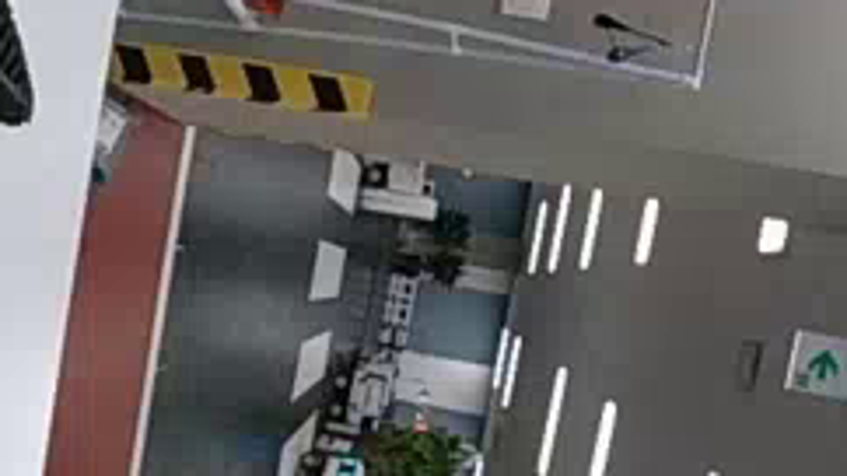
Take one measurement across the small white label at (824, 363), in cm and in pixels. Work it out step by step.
Real size ≈ 20.6 cm
Opposite edges: (819, 392), (830, 337)
Apparent size = √((830 − 819)² + (392 − 337)²) = 56 px
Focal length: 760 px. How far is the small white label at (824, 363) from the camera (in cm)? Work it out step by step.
Depth = focal length × real size ÷ apparent size = 760 × 20.6 ÷ 56 = 279.6 cm
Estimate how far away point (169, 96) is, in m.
2.34
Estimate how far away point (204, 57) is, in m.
2.09
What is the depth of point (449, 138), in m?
2.24
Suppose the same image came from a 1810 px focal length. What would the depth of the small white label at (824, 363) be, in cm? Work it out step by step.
Depth = focal length × real size ÷ apparent size = 1810 × 20.6 ÷ 56 = 665.8 cm
